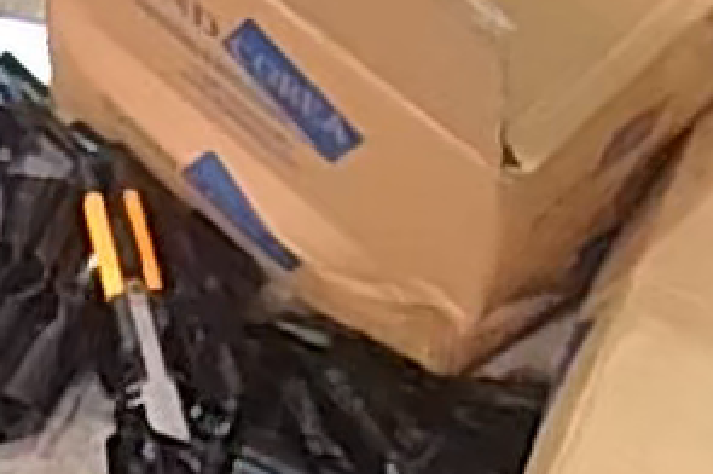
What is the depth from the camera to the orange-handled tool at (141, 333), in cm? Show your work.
Opposite edges: (103, 192), (162, 438)
True size parallel to the image plane ≈ 13.3 cm
Apparent size = √((162 - 103)² + (438 - 192)²) = 253 px
Focal length ≈ 1770 px
Depth = focal length · true size / apparent size = 1770 · 13.3 / 253 = 93.0 cm
